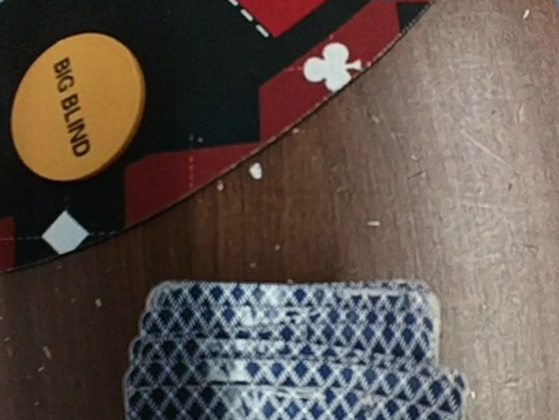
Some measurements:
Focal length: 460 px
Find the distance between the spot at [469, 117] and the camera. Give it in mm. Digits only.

122

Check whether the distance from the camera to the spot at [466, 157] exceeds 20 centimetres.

No.

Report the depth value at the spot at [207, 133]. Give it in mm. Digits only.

128

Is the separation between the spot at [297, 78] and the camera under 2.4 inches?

No.

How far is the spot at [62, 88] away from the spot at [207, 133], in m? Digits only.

0.051

